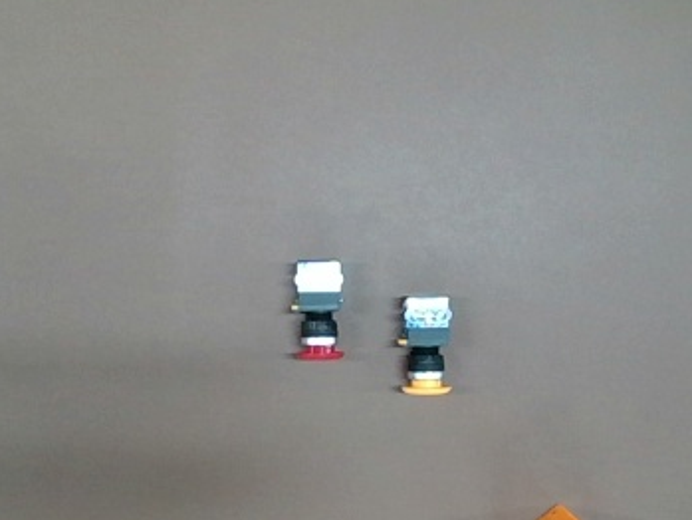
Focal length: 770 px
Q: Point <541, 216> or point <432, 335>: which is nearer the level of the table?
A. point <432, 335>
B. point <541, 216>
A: B
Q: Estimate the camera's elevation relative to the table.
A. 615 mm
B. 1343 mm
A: A
